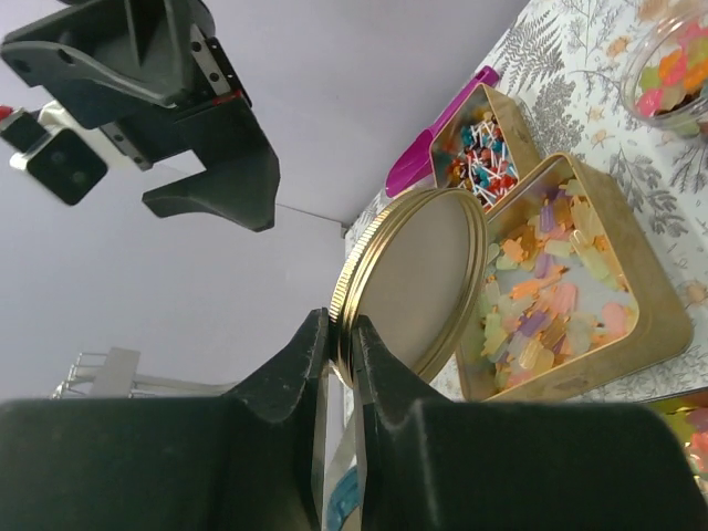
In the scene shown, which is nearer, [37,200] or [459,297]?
[459,297]

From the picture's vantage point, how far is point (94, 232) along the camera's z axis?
0.745m

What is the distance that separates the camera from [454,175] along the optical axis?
0.597 m

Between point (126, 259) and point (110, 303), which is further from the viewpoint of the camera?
point (126, 259)

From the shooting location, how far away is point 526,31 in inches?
21.97

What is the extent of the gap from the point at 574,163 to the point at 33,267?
2.467 ft

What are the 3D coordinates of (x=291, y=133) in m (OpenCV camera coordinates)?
(-0.100, -0.253, 0.806)

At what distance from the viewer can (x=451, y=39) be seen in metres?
0.653

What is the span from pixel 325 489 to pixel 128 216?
0.578m

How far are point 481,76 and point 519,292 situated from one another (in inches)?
12.51

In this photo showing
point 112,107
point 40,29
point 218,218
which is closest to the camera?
point 40,29

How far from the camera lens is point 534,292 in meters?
0.421

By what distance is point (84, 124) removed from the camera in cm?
26.9

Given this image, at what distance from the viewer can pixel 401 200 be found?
140 millimetres

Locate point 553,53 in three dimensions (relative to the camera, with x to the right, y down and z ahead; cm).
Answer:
(24.3, -25.1, 50.0)

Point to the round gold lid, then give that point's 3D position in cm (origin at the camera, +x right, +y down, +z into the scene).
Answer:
(419, 279), at (2.8, 0.4, 16.5)

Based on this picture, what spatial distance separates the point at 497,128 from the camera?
531 millimetres

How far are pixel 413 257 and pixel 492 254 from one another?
0.354 metres
